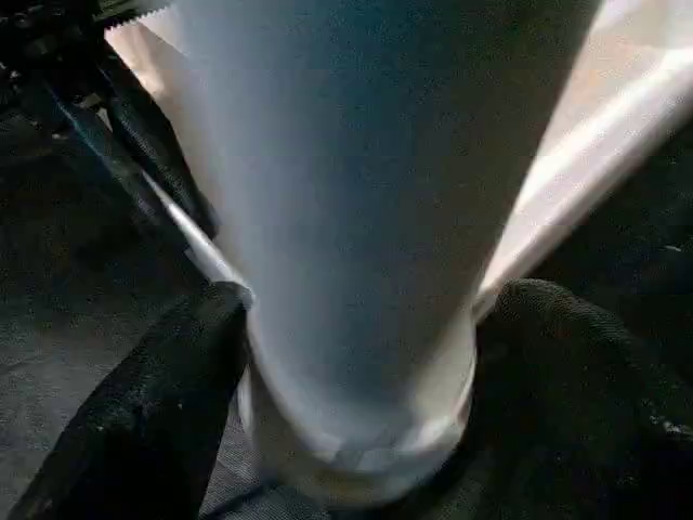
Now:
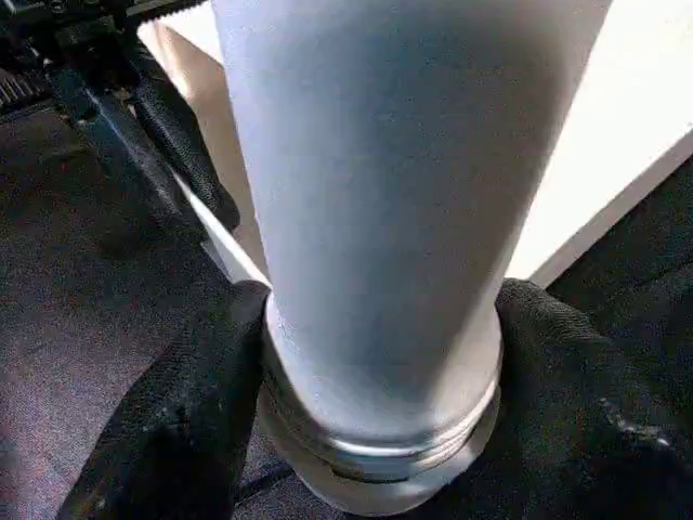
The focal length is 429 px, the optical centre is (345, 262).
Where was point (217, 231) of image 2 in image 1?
[196, 241]
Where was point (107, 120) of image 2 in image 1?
[82, 134]
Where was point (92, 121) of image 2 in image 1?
[66, 136]
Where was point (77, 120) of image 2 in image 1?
[50, 133]
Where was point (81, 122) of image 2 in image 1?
[55, 137]
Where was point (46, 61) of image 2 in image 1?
[13, 74]
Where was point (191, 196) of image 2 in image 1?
[168, 205]
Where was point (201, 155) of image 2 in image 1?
[179, 165]
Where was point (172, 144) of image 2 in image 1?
[147, 154]
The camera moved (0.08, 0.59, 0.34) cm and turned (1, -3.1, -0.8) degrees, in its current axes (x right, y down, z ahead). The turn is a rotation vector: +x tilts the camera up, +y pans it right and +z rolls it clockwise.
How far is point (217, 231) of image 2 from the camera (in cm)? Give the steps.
Match in image 1: (196, 241)
Lens distortion: small
Without the rotation = (196, 241) rotated by (-1, 3.1, 0.8) degrees = (222, 247)
Parallax in y = 247 - 231 = 16 px
Pixels from centre = 247 - 262 = -15 px
Depth = (focal length * move down - pixels from centre * move ahead) / parallax = (429 * 0.59 - (-15) * 0.34) / 16 = (253.11 - (-5.1)) / 16 = 258.21 / 16 = 16.1 cm
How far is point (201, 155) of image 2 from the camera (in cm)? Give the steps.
Match in image 1: (179, 165)
Lens distortion: small
Without the rotation = (179, 165) rotated by (-1, 3.1, 0.8) degrees = (207, 173)
Parallax in y = 173 - 155 = 18 px
Pixels from centre = 173 - 262 = -89 px
Depth = (focal length * move down - pixels from centre * move ahead) / parallax = (429 * 0.59 - (-89) * 0.34) / 18 = (253.11 - (-30.26)) / 18 = 283.37 / 18 = 15.7 cm
